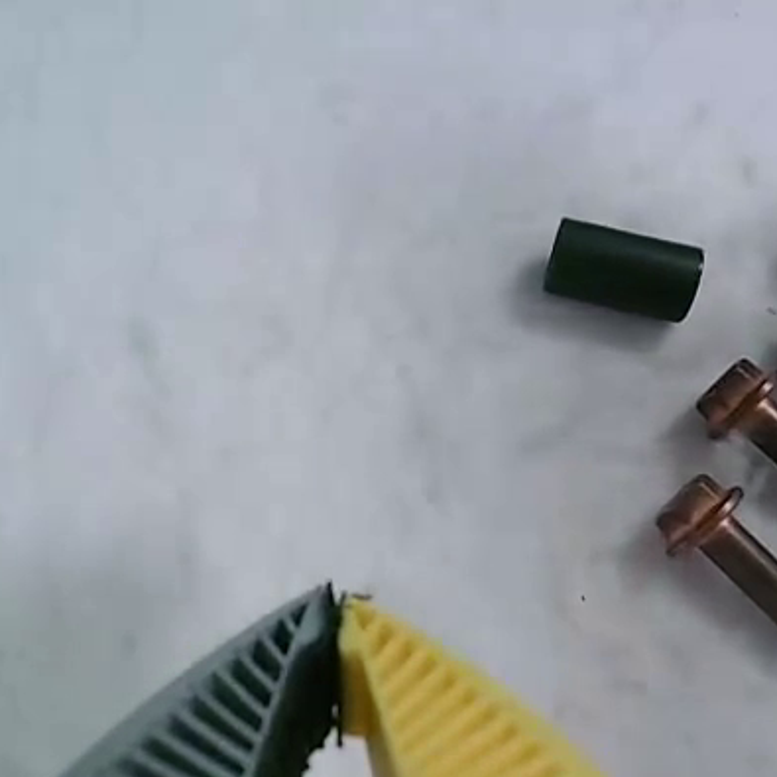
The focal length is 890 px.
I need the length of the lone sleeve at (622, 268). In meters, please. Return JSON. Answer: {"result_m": 0.031}
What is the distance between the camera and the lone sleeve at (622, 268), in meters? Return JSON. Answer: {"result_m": 0.189}
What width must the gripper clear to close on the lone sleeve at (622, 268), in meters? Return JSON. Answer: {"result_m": 0.016}
